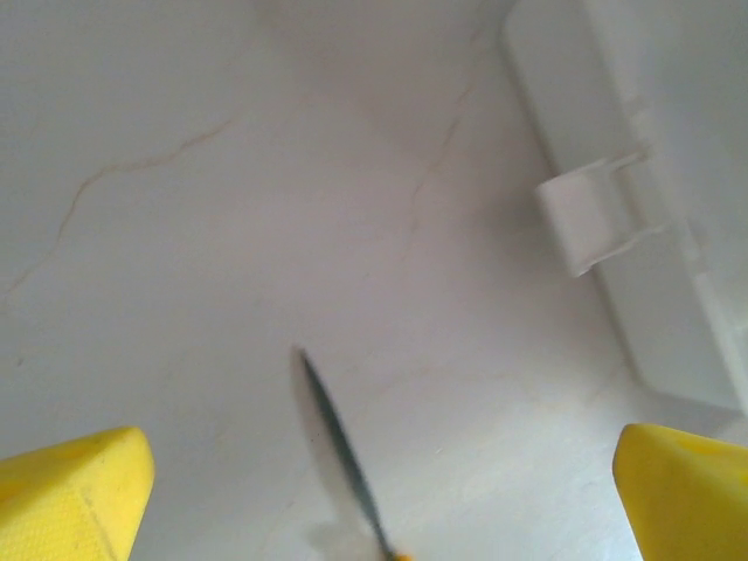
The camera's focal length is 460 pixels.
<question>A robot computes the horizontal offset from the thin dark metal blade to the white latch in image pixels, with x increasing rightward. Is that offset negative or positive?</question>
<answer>positive</answer>
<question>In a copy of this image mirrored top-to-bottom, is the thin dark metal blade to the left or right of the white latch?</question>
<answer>left</answer>
